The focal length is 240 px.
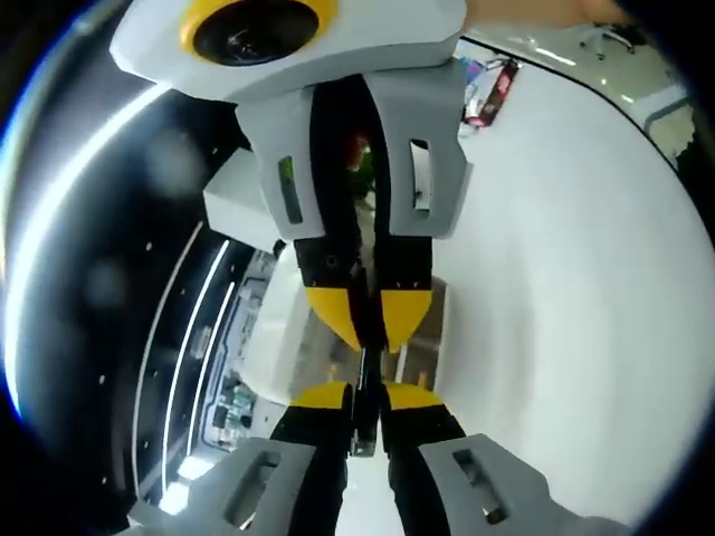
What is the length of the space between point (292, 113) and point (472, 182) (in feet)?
1.393

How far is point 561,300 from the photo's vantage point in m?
0.182

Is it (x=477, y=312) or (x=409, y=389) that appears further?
(x=477, y=312)

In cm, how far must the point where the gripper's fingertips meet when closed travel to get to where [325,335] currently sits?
13.5

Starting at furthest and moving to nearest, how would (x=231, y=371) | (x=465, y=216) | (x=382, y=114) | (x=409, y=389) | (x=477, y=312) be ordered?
(x=231, y=371) → (x=465, y=216) → (x=477, y=312) → (x=409, y=389) → (x=382, y=114)

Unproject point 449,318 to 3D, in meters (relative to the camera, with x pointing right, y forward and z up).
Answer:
(0.133, 0.339, -0.072)

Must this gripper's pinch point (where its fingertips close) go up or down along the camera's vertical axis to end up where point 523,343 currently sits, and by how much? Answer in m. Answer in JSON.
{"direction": "down", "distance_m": 0.029}

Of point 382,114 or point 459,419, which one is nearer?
point 382,114

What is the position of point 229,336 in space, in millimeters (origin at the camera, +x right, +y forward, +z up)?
(-2927, 4511, -1432)

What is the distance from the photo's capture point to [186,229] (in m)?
2.671

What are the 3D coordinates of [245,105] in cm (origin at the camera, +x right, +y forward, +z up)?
(-4.3, 6.4, 6.2)

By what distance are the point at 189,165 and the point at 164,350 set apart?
112.23 inches

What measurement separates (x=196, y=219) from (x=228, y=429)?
4.287 metres

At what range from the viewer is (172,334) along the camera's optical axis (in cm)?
290.7

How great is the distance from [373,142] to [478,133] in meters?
0.508

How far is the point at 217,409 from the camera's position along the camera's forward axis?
3783 millimetres

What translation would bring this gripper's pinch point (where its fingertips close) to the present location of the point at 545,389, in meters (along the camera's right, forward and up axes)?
(0.183, 0.035, -0.065)

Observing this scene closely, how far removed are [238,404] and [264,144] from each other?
5558mm

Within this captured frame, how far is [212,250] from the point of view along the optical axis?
3.642 m

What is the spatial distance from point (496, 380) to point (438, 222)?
0.786 feet

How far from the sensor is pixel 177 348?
309.0 centimetres

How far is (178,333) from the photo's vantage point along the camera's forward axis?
307.3 cm

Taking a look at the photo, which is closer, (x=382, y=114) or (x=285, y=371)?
(x=382, y=114)

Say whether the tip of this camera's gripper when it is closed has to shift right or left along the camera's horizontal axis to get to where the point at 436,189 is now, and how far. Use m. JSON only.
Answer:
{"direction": "right", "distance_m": 0.026}

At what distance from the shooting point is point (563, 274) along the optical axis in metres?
0.188

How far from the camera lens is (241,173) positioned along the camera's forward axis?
2898 mm

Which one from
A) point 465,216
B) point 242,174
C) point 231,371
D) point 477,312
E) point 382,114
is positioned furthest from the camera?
point 231,371
